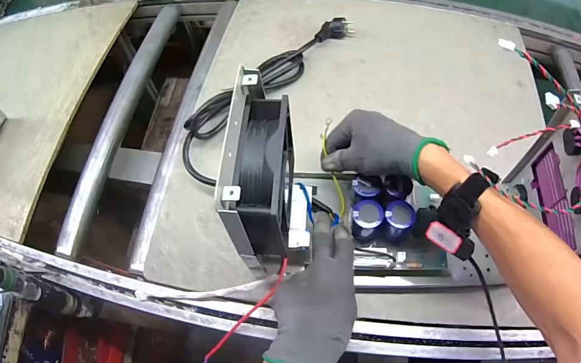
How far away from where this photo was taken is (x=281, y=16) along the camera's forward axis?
675mm

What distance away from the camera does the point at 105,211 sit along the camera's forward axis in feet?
3.424

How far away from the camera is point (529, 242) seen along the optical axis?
275 mm

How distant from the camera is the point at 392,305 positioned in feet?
1.443

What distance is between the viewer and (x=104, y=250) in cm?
97.8

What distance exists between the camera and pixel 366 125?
0.398 metres

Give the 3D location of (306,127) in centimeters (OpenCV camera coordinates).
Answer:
(2.4, -8.0, 55.7)

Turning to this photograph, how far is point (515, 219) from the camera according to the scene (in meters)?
0.290

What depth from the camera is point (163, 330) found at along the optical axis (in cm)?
97.7

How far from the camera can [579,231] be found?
0.308 meters

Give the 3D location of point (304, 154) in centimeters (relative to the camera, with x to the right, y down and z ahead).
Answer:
(2.0, -3.8, 52.9)
